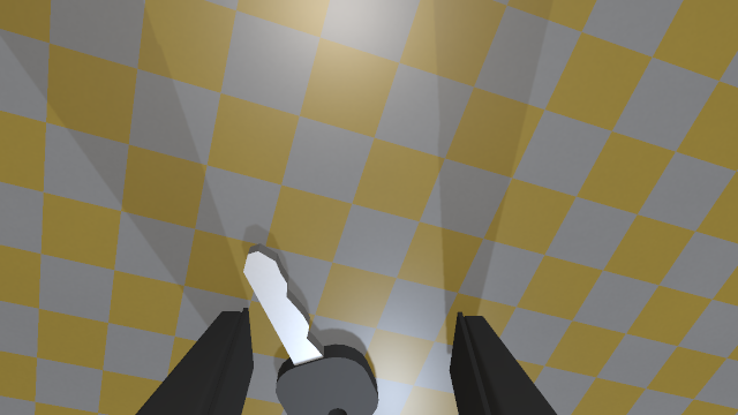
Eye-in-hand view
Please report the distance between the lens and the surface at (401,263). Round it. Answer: 9 cm
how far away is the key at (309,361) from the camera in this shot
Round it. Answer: 10 cm
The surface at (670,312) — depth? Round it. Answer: 10 cm
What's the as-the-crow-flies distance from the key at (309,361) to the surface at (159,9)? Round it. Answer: 7 cm
